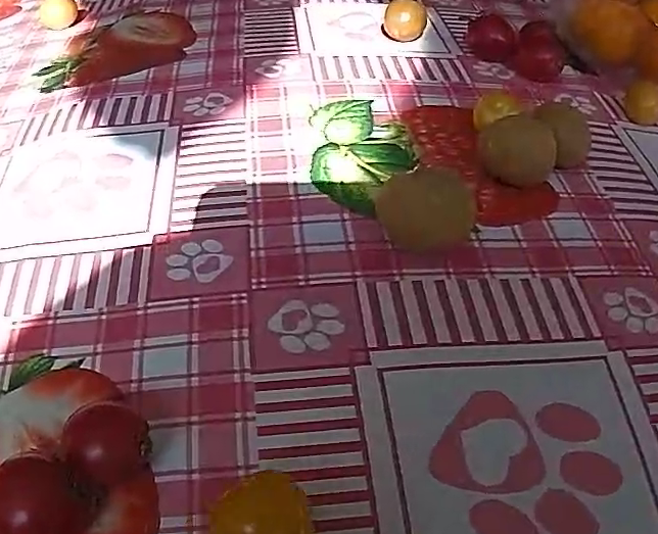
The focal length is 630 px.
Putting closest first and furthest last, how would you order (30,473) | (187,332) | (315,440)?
(30,473), (315,440), (187,332)

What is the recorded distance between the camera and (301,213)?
0.646 feet

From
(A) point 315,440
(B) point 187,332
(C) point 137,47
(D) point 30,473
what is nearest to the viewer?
(D) point 30,473

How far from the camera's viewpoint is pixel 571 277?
18.2 centimetres

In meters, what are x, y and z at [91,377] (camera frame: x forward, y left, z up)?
(0.154, 0.062, -0.026)

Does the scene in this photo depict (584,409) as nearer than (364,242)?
Yes

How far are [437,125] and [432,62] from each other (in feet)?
0.185

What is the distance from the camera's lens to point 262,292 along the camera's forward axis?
0.173m

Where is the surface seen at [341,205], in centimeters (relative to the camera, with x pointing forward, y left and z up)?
(20.0, -0.4, 2.0)

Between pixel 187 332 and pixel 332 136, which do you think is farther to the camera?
pixel 332 136

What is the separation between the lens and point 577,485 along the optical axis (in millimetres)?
133

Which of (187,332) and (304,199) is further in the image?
(304,199)

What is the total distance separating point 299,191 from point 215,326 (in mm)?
61

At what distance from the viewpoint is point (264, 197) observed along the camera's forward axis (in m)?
0.203

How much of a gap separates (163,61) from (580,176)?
0.186m

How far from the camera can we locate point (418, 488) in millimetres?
132

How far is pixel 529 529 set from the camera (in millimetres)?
125

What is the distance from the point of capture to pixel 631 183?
0.220m

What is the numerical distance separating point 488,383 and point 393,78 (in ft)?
0.518

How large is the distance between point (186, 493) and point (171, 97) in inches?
6.95

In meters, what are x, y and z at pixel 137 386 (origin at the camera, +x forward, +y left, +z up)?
(0.152, 0.048, -0.029)

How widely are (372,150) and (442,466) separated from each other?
0.123 meters

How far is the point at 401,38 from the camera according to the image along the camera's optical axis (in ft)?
0.947
